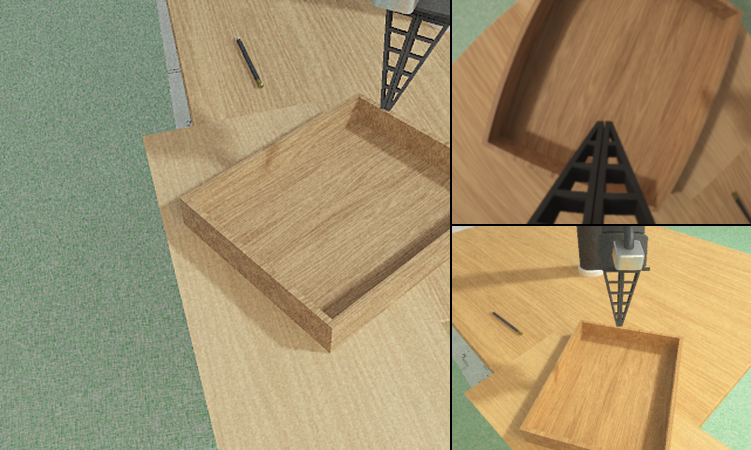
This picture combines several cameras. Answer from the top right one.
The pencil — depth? 30.5 centimetres
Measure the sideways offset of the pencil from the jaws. 24.2 centimetres right
